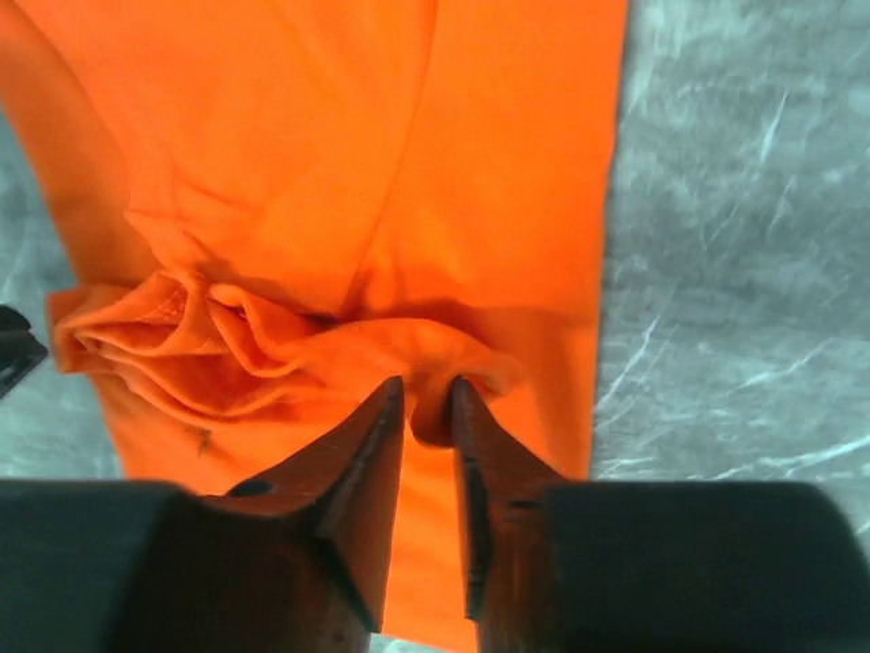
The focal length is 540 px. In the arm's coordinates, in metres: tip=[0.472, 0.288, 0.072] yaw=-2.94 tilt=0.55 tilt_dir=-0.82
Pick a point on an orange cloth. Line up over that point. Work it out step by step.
Orange cloth: at (313, 200)
Where the gripper would land: (454, 351)
Error right in the picture ≈ -0.052 m
Error up in the picture ≈ 0.043 m
Picture right, in the arm's axes = (cos(yaw), sin(yaw)) = (cos(-2.94), sin(-2.94)) = (-0.980, -0.200)
Picture up, in the arm's axes = (-sin(yaw), cos(yaw)) = (0.200, -0.980)
Move = error right × picture right + error up × picture up = -0.052 × (-0.980, -0.200) + 0.043 × (0.200, -0.980) = (0.060, -0.032) m
Target = tip + move = (0.472, 0.288) + (0.060, -0.032) = (0.532, 0.256) m
Distance to move = √(0.060² + (-0.032)²) = 0.068 m
Lined up before the move (within 0.02 m)? 0.068 ≥ 0.02, so no
